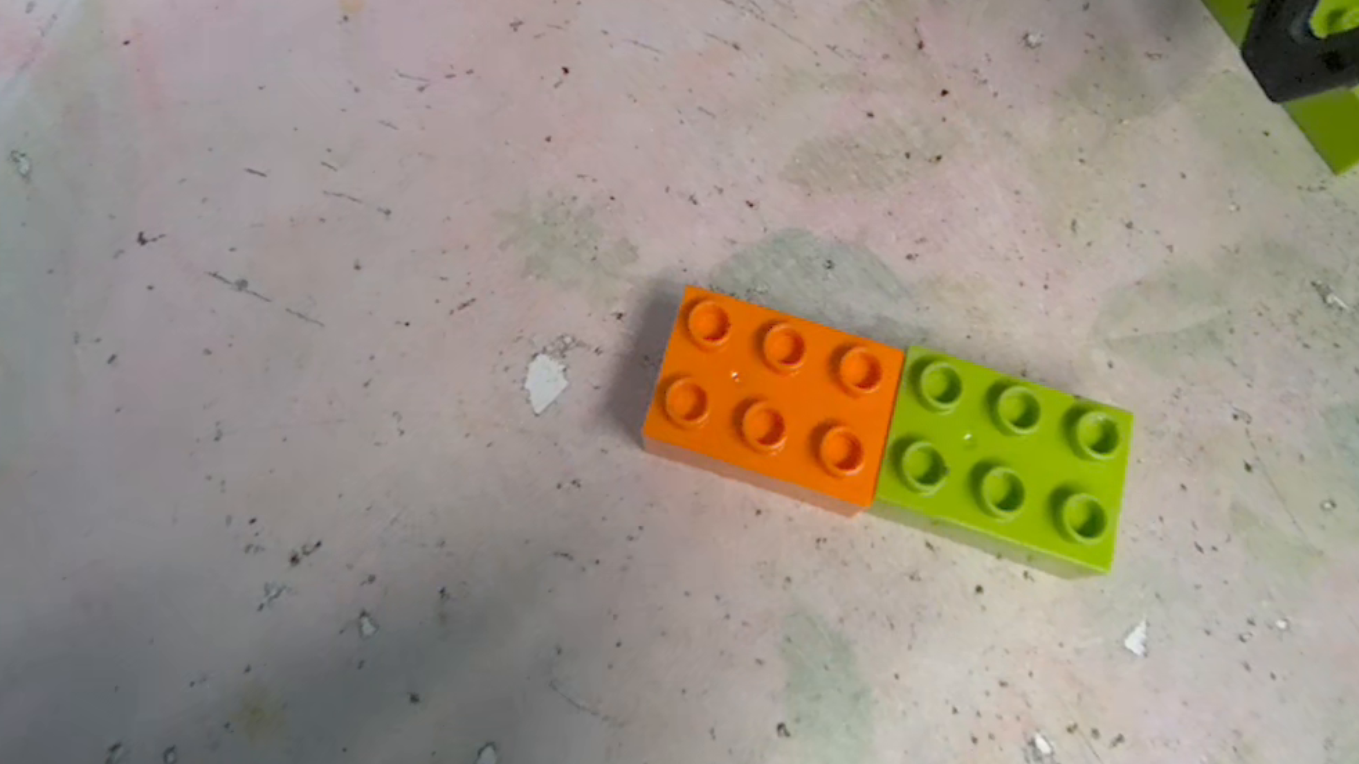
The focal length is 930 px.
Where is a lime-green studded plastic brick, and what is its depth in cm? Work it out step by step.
Position in the image: (1006, 460)
Edges: (891, 426), (1122, 499)
Apparent span = √((1122 − 891)² + (499 − 426)²) = 242 px
Real span ≈ 4.7 cm
Distance from the camera = focal length × real span ÷ apparent span = 930 × 4.7 ÷ 242 = 18.1 cm
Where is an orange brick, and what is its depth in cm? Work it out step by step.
Position in the image: (777, 390)
Edges: (663, 365), (887, 437)
Apparent span = √((887 − 663)² + (437 − 365)²) = 235 px
Real span ≈ 4.7 cm
Distance from the camera = focal length × real span ÷ apparent span = 930 × 4.7 ÷ 235 = 18.6 cm
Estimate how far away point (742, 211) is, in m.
0.219
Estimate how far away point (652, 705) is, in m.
0.188
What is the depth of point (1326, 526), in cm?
20.1
